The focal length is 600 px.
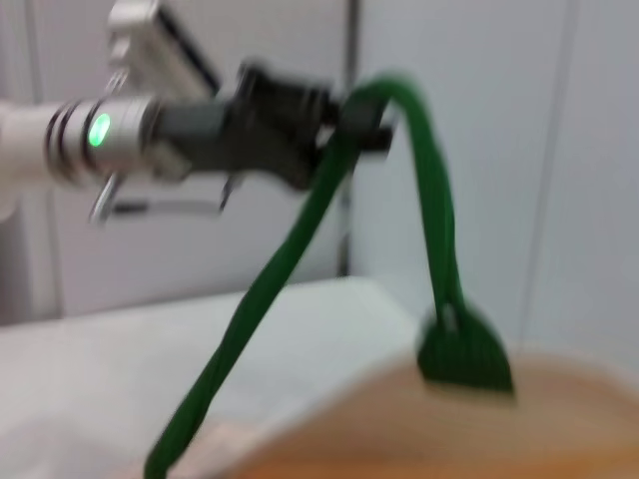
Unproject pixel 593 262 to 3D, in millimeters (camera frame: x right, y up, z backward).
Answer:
(217, -18, -495)

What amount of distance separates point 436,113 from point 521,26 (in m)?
0.148

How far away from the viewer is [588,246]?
0.499m

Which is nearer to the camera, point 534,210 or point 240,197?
point 534,210

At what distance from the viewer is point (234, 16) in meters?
0.746

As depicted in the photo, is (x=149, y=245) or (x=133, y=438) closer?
(x=133, y=438)

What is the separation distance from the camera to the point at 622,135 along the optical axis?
459 millimetres

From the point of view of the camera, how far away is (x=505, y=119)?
0.572 meters

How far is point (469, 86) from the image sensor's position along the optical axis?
615mm

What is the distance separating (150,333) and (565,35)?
0.527 meters

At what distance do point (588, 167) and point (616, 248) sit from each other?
69 mm

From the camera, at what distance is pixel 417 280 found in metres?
0.728

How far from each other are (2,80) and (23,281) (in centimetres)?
23.5

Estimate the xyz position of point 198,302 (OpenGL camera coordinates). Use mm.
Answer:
(-166, -80, -785)

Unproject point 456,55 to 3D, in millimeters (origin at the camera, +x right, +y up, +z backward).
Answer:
(135, 192, -628)

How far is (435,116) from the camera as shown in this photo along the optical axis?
0.671 metres

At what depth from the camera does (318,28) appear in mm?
795

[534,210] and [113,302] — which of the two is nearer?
[534,210]

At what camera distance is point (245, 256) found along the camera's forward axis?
82.4 cm

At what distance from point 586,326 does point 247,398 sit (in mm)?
310
